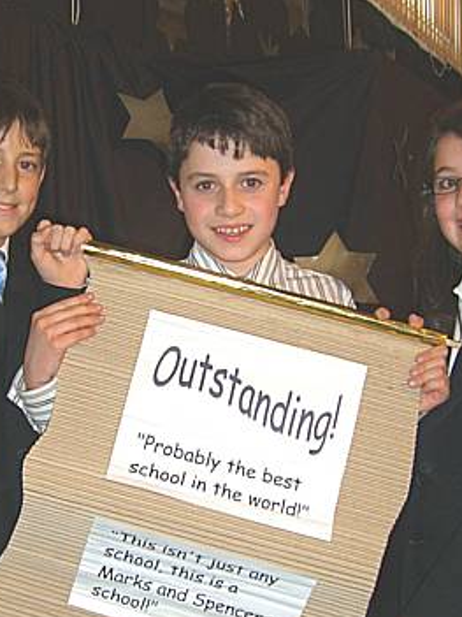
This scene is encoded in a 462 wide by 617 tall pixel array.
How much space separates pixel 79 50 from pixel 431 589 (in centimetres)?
183

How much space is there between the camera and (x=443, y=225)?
1.73 meters

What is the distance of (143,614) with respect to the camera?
138 centimetres

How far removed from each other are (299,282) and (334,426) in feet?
1.63

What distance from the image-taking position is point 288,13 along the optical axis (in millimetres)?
4163

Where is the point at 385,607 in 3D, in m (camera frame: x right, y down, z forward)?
(0.30, 0.57, 1.90)

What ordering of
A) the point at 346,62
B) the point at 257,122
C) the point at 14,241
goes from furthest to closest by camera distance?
the point at 346,62, the point at 14,241, the point at 257,122

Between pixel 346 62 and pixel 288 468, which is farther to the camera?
pixel 346 62

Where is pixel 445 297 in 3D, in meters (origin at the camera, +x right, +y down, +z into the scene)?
(0.41, -0.02, 1.93)

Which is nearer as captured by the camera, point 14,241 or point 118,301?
point 118,301

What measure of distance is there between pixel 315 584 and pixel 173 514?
219 millimetres

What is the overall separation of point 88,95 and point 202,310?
1533mm

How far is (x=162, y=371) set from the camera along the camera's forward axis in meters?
1.40

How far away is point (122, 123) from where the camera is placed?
2.86 metres

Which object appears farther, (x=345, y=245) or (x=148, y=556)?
(x=345, y=245)

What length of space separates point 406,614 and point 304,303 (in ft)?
1.70

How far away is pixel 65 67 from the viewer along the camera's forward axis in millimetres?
2696

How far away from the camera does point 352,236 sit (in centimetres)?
357

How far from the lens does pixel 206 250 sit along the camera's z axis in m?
1.81

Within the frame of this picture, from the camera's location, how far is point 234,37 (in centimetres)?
377

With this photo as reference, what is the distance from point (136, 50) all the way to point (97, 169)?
0.43m

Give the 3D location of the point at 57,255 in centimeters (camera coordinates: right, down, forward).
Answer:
(-27, -8, 159)

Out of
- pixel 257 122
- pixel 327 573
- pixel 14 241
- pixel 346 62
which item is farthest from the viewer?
pixel 346 62
